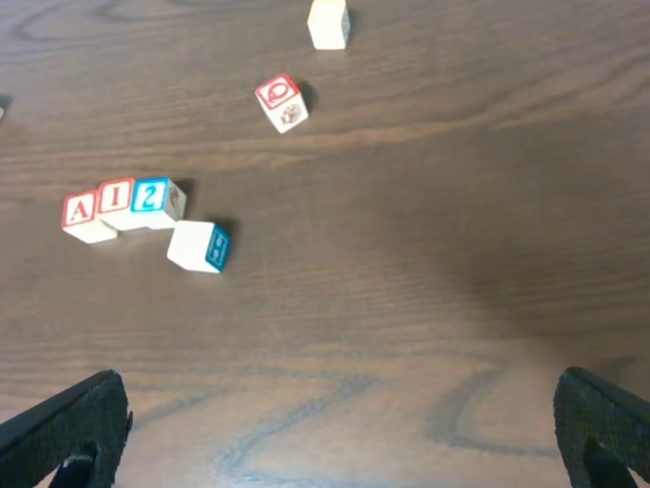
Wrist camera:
Measure the width of the block located at x=198, y=250 from the image. Answer in millimeters.
40 mm
